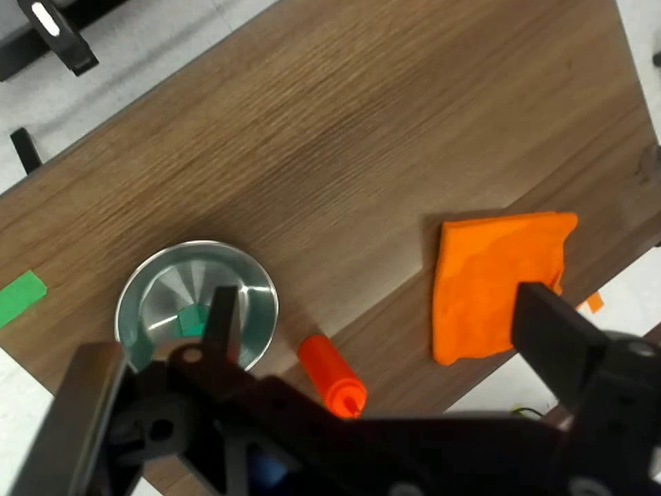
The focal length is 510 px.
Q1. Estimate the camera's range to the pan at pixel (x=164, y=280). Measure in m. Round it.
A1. It's about 0.41 m away.

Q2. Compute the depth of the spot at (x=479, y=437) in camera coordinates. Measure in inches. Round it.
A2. It's roughly 4 in from the lens.

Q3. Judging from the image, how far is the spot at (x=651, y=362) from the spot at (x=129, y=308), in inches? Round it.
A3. About 14 in apart.

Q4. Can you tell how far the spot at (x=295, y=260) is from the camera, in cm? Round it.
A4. 45 cm, roughly.

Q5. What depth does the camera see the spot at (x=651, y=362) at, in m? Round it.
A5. 0.12 m.

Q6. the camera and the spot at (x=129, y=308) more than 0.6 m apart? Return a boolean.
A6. false

